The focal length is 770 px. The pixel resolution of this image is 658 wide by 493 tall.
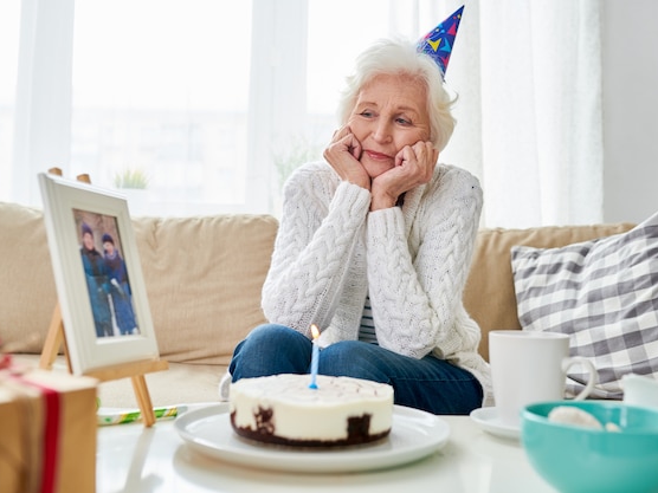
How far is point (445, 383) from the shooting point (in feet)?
5.18

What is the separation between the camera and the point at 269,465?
29.9 inches

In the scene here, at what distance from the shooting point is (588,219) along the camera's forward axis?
3092mm

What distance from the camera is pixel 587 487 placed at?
0.67 meters

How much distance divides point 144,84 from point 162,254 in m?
1.01

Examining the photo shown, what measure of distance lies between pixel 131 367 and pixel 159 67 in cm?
235

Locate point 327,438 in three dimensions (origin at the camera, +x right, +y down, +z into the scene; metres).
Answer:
(0.00, 0.20, 0.81)

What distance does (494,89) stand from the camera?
311cm

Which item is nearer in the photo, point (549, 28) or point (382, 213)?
point (382, 213)

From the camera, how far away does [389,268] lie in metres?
1.67

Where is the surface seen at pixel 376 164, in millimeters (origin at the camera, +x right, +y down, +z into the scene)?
(117, -200, 1876)

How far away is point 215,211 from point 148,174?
0.99ft

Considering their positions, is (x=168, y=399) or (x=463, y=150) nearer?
(x=168, y=399)

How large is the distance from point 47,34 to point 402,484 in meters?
2.75

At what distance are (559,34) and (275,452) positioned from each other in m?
2.78

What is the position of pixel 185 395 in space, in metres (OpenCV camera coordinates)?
(-0.34, 0.36, 1.84)

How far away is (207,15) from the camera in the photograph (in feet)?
10.1

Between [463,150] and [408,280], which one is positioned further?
[463,150]

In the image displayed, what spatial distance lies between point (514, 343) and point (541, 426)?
0.27m

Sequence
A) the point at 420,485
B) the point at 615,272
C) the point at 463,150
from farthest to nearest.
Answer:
the point at 463,150 → the point at 615,272 → the point at 420,485

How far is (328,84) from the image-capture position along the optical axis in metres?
3.15

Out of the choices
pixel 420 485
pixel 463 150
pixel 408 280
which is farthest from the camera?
pixel 463 150

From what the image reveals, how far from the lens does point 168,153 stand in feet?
10.0
